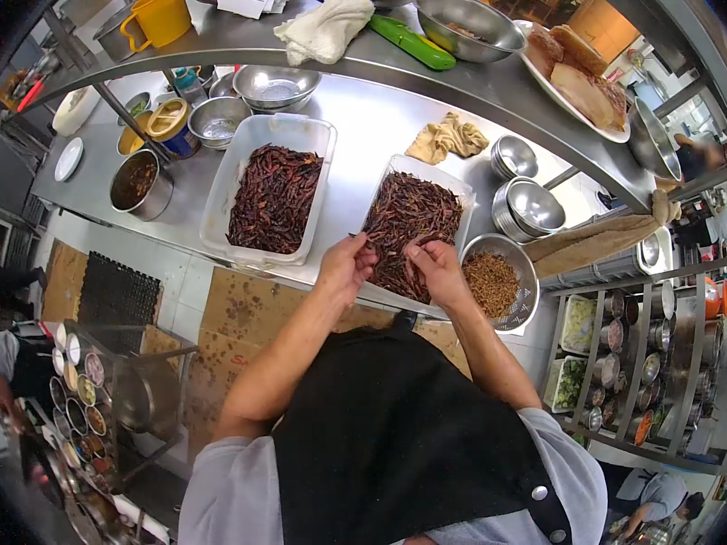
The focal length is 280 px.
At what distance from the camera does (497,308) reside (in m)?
0.678

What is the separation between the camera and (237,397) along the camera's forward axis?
360 millimetres

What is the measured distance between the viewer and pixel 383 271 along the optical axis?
68.2 centimetres

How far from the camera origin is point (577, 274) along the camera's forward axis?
1.297 m

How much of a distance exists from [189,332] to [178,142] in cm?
128.2

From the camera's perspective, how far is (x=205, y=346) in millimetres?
1485

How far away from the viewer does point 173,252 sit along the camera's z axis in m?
1.532

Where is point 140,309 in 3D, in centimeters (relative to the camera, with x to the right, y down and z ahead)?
(-160.1, 26.7, 151.2)

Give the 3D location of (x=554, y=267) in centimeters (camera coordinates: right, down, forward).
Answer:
(49.5, -1.4, 60.0)

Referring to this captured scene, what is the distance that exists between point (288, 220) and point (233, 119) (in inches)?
16.10

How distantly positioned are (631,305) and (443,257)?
1.507 metres

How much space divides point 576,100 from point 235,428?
2.196 feet

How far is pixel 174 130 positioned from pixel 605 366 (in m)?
2.076

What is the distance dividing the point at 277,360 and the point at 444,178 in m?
0.617

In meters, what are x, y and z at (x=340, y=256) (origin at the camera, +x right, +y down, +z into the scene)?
(-0.038, -0.026, 0.460)

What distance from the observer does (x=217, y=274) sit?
156.7 centimetres

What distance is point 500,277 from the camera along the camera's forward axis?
2.279 feet

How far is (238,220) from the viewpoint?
59.8cm
